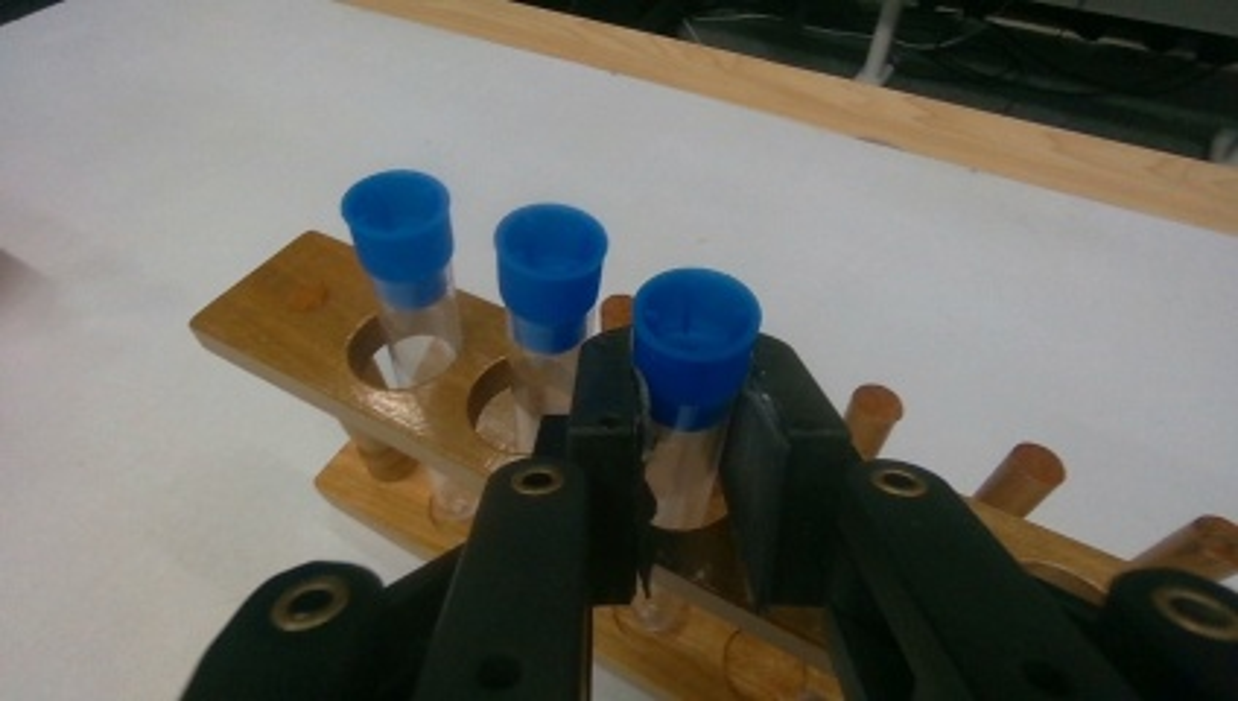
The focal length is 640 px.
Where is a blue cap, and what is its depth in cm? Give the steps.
Pixel: (693, 311)
Edges: (697, 270), (697, 427)
Apparent size = 427 - 270 = 157 px
True size ≈ 1.9 cm
Distance from the camera = focal length · true size / apparent size = 640 · 1.9 / 157 = 7.7 cm
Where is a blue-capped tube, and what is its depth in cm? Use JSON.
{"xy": [398, 205], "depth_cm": 10.1}
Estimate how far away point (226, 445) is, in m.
0.212
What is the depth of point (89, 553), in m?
0.189
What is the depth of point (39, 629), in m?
0.175
